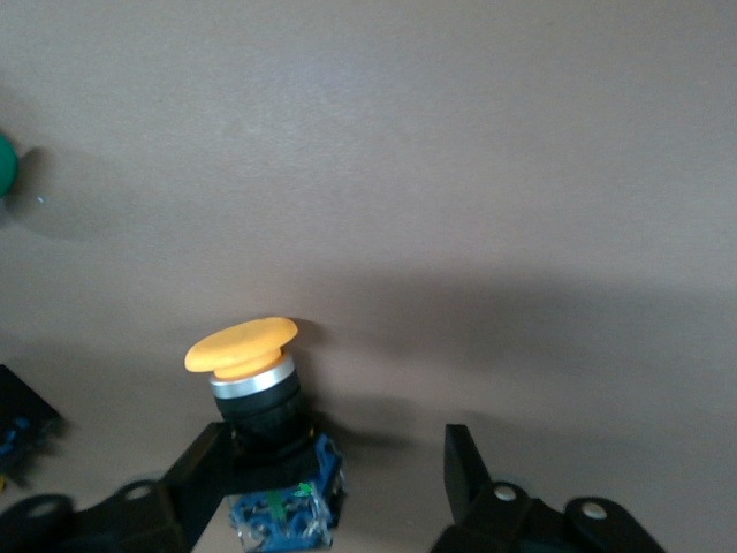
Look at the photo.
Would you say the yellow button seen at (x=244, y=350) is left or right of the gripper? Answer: Hmm, left.
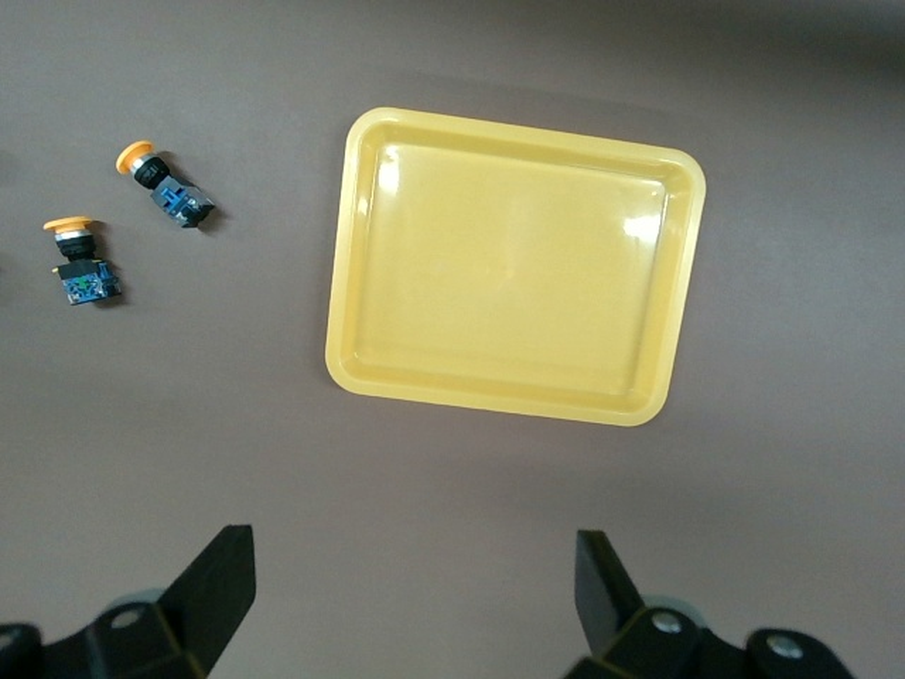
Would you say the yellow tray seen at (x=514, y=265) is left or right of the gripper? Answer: Hmm, right.
